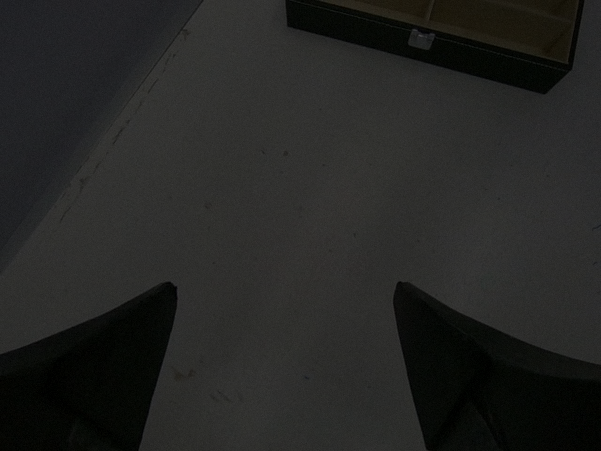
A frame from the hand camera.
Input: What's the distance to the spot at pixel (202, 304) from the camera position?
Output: 39.2cm.
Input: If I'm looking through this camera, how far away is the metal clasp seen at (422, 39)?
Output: 42.5cm.
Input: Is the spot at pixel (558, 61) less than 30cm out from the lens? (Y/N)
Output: N.
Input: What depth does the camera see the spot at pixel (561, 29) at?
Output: 43.0cm.
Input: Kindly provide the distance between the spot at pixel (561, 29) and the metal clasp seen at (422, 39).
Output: 16.8cm.
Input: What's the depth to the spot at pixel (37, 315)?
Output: 39.0cm.
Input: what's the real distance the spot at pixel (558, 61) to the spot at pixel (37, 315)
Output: 63.6cm.
